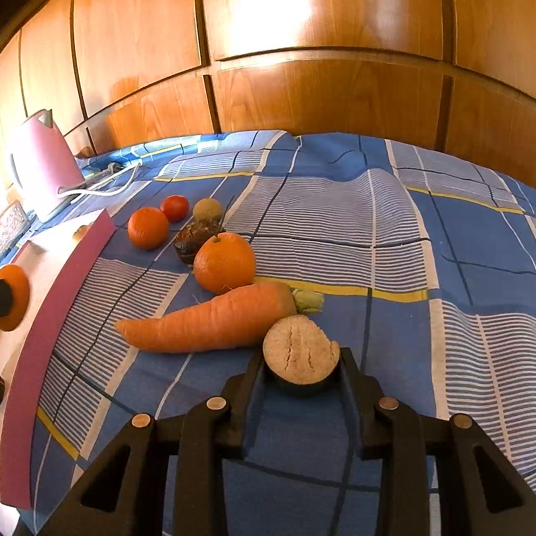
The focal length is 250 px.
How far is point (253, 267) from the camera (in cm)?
15.3
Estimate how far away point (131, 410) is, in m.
0.101
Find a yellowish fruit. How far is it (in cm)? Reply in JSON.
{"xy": [207, 209], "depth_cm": 20.7}
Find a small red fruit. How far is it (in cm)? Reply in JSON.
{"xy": [175, 207], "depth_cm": 21.6}
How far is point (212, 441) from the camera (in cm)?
6.1
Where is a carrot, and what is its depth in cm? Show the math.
Location: (239, 317)
Edge pixels: (214, 297), (228, 348)
Span in the image = √((228 − 214)² + (348 − 297)²) = 53 px
Real span ≈ 2.7 cm
Distance = focal length × real span / span in the image = 250 × 2.7 / 53 = 12.7 cm
